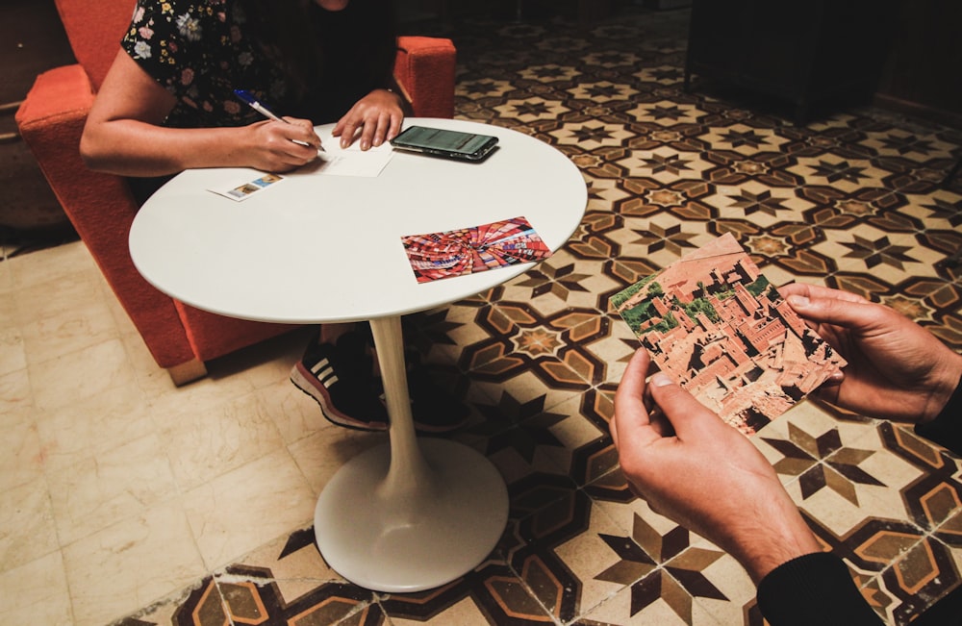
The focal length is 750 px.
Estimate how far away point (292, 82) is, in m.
1.232
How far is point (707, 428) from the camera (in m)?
0.723
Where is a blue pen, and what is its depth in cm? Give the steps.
Location: (265, 111)
Edge pixels: (234, 89), (325, 151)
Apparent size = √((325 − 234)² + (151 − 89)²) = 110 px
True size ≈ 15.5 cm
Distance from the camera = focal length × true size ÷ apparent size = 750 × 15.5 ÷ 110 = 105.7 cm
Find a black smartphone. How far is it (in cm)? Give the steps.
Location: (445, 143)
Edge pixels: (392, 138), (493, 148)
Apparent size = √((493 − 392)² + (148 − 138)²) = 101 px
True size ≈ 14.5 cm
Distance from the camera = focal length × true size ÷ apparent size = 750 × 14.5 ÷ 101 = 107.7 cm
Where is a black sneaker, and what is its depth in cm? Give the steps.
Location: (341, 383)
Edge pixels: (311, 341), (377, 430)
Apparent size = √((377 − 311)² + (430 − 341)²) = 111 px
True size ≈ 17.6 cm
Distance from the camera = focal length × true size ÷ apparent size = 750 × 17.6 ÷ 111 = 118.9 cm
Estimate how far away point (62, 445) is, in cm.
134.3
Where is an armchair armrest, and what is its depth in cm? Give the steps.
Location: (96, 203)
Edge pixels: (38, 76), (171, 364)
Apparent size = √((171 − 38)² + (364 − 76)²) = 317 px
True size ≈ 52.6 cm
Distance from the camera = focal length × true size ÷ apparent size = 750 × 52.6 ÷ 317 = 124.4 cm
